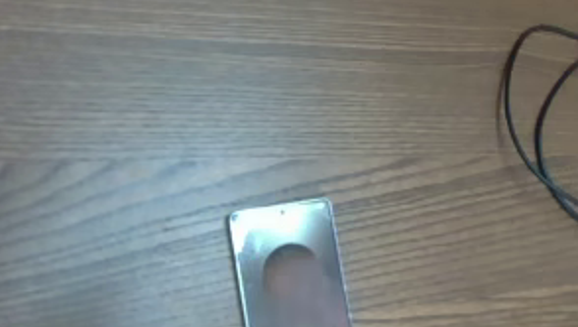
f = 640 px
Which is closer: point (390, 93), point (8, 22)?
point (8, 22)
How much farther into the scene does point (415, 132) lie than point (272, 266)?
2.8 inches
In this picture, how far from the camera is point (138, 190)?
17.7 inches
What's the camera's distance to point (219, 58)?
19.2 inches
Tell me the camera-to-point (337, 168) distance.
19.8 inches
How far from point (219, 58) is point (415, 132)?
6.9 inches
